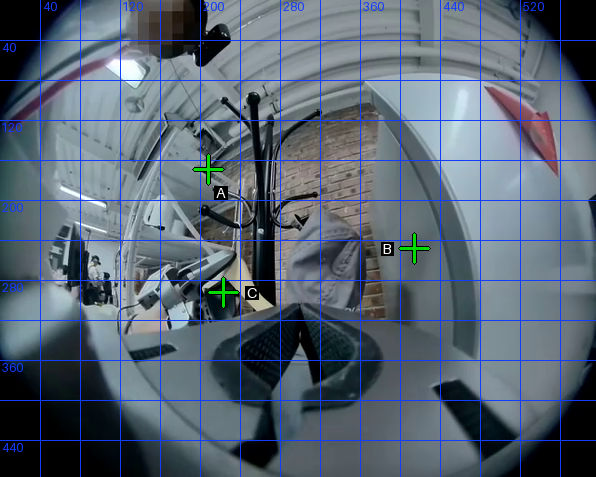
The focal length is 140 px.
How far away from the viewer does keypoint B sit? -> Roughly 19.5 centimeters
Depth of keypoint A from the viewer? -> Roughly 78.0 centimeters
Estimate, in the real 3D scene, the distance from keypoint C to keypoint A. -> Roughly 93.6 centimeters
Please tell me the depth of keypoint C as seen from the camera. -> Roughly 18.7 centimeters
